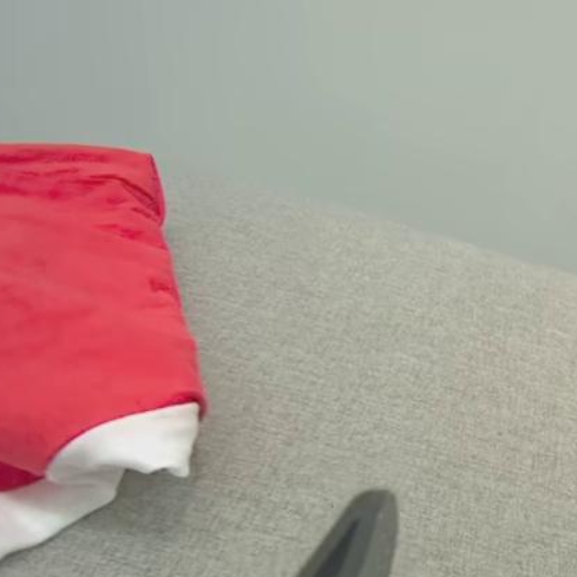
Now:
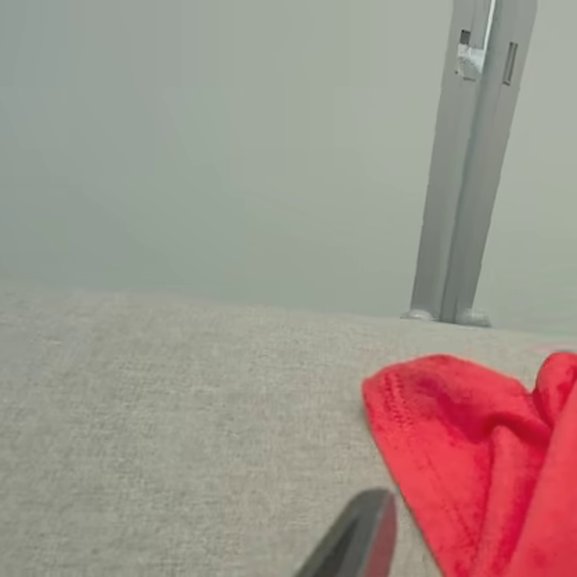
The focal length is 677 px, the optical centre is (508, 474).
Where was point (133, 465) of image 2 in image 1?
[515, 378]
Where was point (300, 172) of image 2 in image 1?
out of view
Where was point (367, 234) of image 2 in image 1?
out of view
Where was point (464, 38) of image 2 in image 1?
out of view
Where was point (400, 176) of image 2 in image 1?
out of view
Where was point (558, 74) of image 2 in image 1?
out of view
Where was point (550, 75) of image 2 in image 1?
out of view
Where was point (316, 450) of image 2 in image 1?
out of view
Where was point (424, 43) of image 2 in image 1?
out of view
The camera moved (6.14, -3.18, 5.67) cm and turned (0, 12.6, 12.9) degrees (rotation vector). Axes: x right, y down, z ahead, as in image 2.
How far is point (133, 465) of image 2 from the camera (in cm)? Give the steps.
In image 1: (515, 378)
Lens distortion: small
Corrected for the turn = (515, 378) rotated by (0, -12.6, -12.9) degrees = (343, 393)
Disparity in x = 343 − 133 = 210 px
Pixels from centre = 343 − 508 = -165 px
Depth = (focal length × move right − pixels from centre × move ahead) / disparity = (677 × 6.14 − (-165) × 5.67) / 210 = (4156.78 − (-935.55)) / 210 = 5092.33 / 210 = 24.2 cm
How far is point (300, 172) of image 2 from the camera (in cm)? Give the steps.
In image 1: out of view, so can't triangulate
Depth ≈ 62.4 cm
